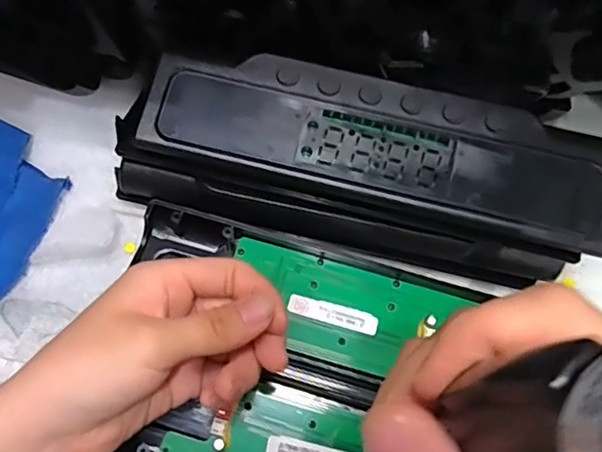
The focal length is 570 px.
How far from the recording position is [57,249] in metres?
0.322

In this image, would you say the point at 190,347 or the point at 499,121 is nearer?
the point at 190,347

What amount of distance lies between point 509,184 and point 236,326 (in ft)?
0.501

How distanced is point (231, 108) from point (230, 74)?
2.0 centimetres

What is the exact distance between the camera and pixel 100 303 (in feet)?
0.814

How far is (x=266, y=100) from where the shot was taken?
0.953 ft

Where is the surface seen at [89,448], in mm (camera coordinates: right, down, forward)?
(-91, 96, 241)

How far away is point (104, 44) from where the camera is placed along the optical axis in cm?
31.0

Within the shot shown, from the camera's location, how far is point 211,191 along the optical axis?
12.25 inches

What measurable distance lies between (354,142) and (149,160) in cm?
10.9

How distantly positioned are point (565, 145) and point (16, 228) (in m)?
0.303

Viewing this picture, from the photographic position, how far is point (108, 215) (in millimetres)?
331

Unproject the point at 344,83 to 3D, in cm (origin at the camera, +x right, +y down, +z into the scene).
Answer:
(2.2, -7.4, 29.8)

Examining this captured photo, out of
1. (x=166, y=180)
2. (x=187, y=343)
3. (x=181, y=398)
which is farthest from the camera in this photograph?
(x=166, y=180)

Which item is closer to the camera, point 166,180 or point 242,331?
point 242,331

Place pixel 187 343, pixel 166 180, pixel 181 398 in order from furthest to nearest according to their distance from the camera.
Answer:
pixel 166 180 > pixel 181 398 > pixel 187 343

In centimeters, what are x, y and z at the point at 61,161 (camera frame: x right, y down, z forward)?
(-14.7, -3.9, 34.0)

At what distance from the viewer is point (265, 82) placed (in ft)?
0.966

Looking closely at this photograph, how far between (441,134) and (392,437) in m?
0.201

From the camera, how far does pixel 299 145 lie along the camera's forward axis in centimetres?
28.5

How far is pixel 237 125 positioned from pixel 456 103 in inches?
4.48

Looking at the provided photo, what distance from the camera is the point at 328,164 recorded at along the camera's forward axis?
28.6 centimetres
